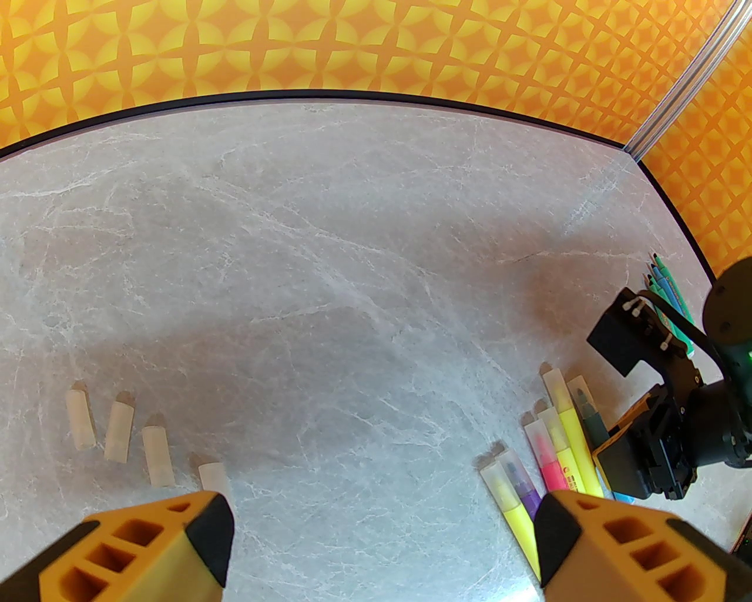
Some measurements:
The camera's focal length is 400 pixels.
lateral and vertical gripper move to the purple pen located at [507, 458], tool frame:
right 10.2 centimeters and down 11.8 centimeters
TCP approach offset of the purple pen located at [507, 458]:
11.2 centimeters
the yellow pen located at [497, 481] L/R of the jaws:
right
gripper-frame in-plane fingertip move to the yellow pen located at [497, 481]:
right 9.2 centimeters and down 12.5 centimeters
